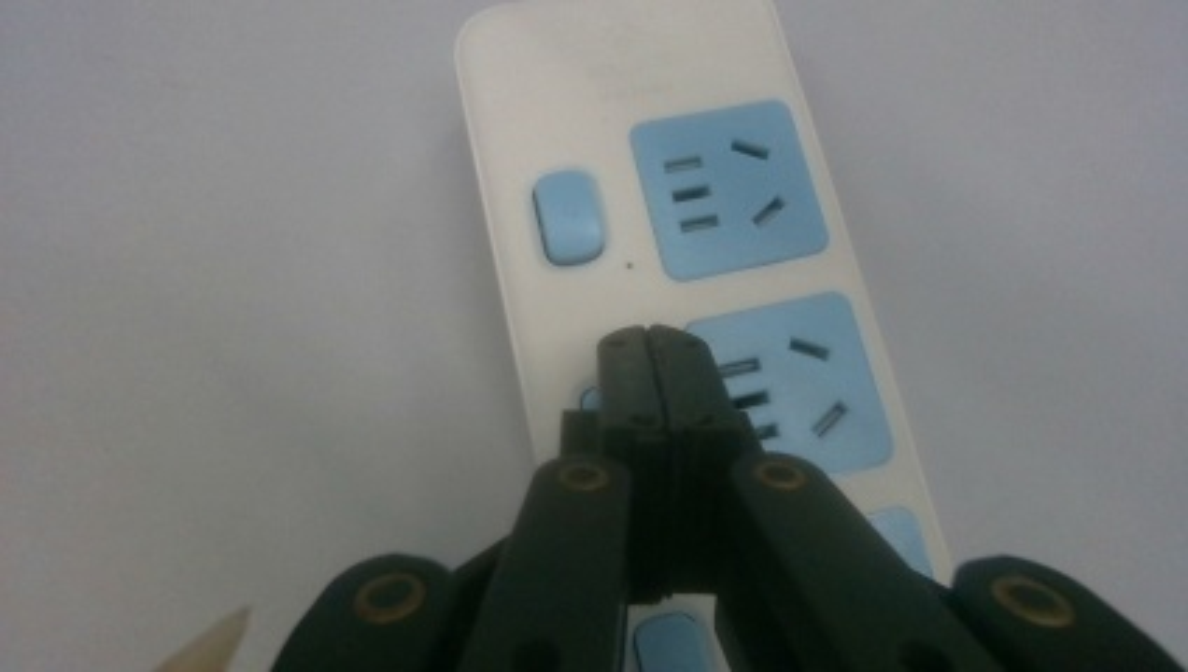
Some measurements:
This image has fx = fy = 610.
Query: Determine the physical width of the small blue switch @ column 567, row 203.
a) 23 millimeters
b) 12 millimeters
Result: b)
